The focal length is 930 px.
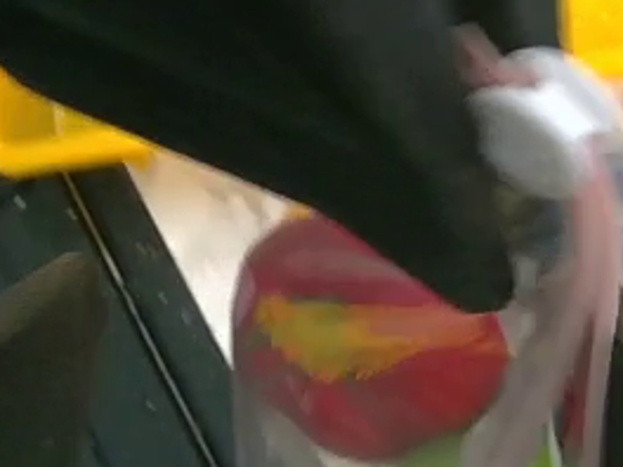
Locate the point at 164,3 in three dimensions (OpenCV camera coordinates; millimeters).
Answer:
(-16, -25, 100)

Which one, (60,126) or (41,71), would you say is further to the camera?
(60,126)

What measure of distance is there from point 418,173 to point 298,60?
0.061 feet

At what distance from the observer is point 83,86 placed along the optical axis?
4.46 inches

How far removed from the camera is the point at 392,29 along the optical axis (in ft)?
0.269

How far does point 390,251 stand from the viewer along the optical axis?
0.420 feet

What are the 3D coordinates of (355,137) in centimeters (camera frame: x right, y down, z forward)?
(0.5, -1.1, 10.6)

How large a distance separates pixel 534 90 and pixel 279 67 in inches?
1.11

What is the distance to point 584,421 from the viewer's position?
0.396 feet

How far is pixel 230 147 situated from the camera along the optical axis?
11.8cm

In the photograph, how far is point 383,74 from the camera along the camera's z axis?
0.282 feet

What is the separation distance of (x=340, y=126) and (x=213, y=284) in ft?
1.162

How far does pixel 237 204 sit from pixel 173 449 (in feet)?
0.389

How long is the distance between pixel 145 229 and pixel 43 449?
345 millimetres

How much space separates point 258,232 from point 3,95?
0.134 metres

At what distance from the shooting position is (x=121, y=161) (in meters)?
0.472

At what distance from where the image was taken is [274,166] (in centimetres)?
11.9

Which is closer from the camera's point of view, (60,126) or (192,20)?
(192,20)

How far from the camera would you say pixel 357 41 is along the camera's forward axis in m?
0.080

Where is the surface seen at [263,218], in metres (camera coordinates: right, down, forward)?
(-0.023, -0.008, 0.455)
